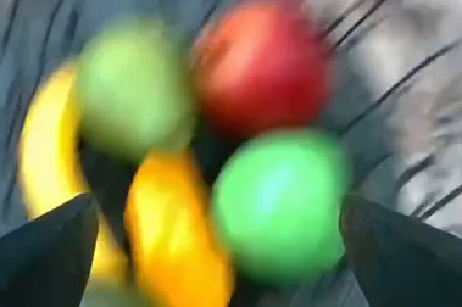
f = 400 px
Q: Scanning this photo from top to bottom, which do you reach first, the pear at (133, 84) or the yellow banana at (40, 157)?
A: the pear
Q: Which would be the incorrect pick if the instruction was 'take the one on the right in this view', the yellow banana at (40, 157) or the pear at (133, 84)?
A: the yellow banana
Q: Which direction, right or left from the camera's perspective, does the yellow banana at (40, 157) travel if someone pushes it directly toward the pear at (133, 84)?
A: right
